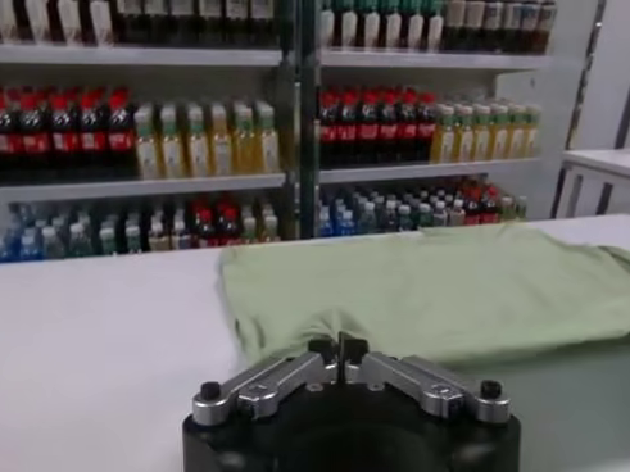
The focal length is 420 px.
How far does the camera sit from the spot at (494,122) in m? Just the number.

1.50

Verify: the spot at (295,143) has smaller depth from the camera than the spot at (553,154).

yes

Check if the spot at (77,245) is closer to camera than the spot at (424,294).

no

please estimate depth for the spot at (36,427)
(Unit: m) Just the number.

0.32

Along the viewing direction, how far away is the spot at (436,76) in m? Just the number.

1.73

